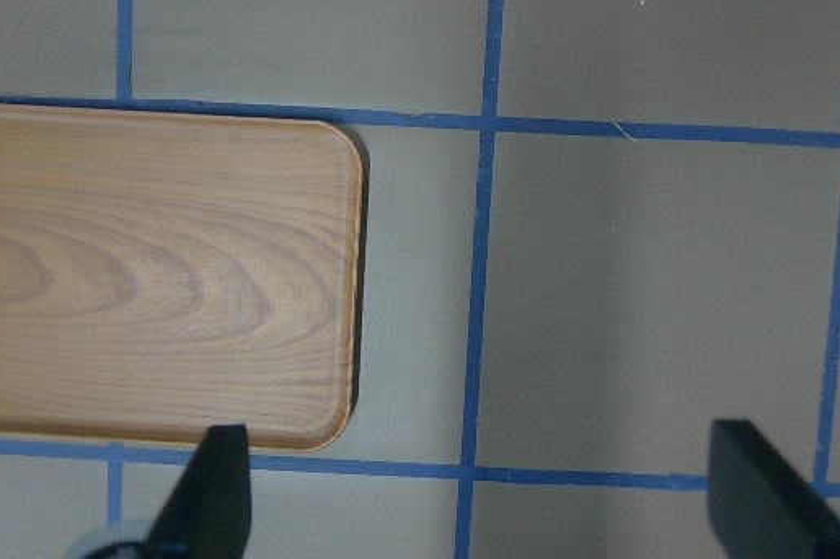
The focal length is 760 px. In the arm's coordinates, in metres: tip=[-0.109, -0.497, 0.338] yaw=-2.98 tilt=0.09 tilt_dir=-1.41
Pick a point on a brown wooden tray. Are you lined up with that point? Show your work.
Brown wooden tray: at (126, 274)
Going straight down, the gripper lands at: (438, 242)
Gap right in the image ≈ -0.212 m
Gap up in the image ≈ -0.017 m
Image right, in the arm's axes = (cos(yaw), sin(yaw)) = (cos(-2.98), sin(-2.98)) = (-0.987, -0.161)
Image up, in the arm's axes = (-sin(yaw), cos(yaw)) = (0.161, -0.987)
Move = gap right × image right + gap up × image up = -0.212 × (-0.987, -0.161) + (-0.017) × (0.161, -0.987) = (0.207, 0.051) m
New position = tip + move = (-0.109, -0.497) + (0.207, 0.051) = (0.098, -0.446) m
Length of the move = √(0.207² + 0.051²) = 0.213 m
Lined up (within 0.02 m)? 0.213 ≥ 0.02, so no
